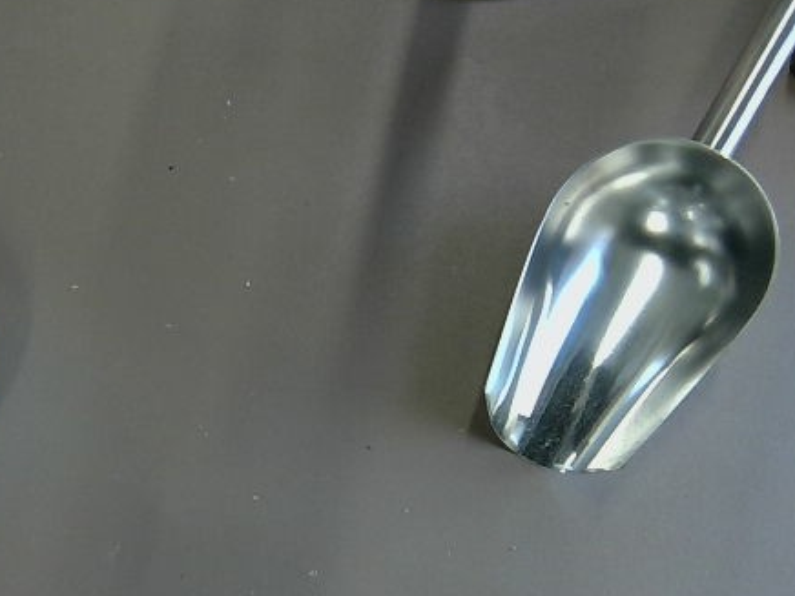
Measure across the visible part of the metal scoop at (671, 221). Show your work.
True size ≈ 8.9 cm
Endpoints: (593, 160), (765, 295)
Size in pixels = √((765 - 593)² + (295 - 160)²) = 219 px
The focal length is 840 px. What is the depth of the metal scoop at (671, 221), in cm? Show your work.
Depth = focal length · true size / size in pixels = 840 · 8.9 / 219 = 34.1 cm
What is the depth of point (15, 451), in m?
0.40
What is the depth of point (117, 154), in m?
0.41
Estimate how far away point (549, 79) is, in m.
0.41
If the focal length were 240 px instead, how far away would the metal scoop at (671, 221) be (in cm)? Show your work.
Depth = focal length · true size / size in pixels = 240 · 8.9 / 219 = 9.8 cm
